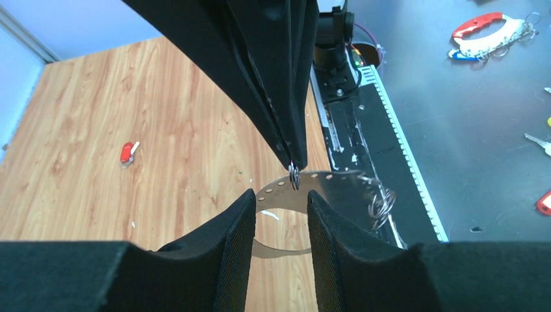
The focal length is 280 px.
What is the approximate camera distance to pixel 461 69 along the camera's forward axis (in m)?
0.519

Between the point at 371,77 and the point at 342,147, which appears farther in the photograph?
the point at 371,77

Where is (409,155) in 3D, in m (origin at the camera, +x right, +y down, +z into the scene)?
(0.209, -0.006, 0.453)

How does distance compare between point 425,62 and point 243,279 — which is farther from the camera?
point 425,62

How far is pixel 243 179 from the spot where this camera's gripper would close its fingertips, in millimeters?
345

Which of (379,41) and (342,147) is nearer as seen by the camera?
(342,147)

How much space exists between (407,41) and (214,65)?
0.604m

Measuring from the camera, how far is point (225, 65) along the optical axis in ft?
0.300

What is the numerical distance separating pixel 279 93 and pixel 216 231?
0.052 meters

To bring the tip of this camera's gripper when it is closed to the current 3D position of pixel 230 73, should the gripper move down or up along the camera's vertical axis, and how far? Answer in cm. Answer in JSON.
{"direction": "up", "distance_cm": 4.7}

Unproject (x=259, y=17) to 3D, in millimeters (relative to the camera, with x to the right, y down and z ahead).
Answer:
(-6, -40, 79)

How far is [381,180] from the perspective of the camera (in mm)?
439

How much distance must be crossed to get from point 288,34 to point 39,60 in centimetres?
101.8

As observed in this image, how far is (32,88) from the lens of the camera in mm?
743

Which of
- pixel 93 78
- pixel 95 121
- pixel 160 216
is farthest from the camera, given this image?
pixel 93 78

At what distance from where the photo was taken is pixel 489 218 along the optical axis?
15.20 inches

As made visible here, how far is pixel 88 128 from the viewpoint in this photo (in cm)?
62.5

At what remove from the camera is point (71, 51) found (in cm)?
81.3

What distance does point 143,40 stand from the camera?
2.476 feet

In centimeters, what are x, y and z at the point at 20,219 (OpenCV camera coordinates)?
(-50.0, 11.6, 53.3)

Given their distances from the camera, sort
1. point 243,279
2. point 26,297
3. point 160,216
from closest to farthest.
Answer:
1. point 26,297
2. point 243,279
3. point 160,216

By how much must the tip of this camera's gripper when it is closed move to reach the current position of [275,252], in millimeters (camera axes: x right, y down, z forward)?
(-7, 119, 263)

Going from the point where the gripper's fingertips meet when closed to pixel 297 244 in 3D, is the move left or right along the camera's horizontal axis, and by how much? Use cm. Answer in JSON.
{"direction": "right", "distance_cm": 2.7}

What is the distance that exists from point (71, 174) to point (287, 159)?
616mm

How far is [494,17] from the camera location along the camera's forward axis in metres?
0.559

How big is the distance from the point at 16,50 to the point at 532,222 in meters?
1.161

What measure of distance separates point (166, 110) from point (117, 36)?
0.373 metres
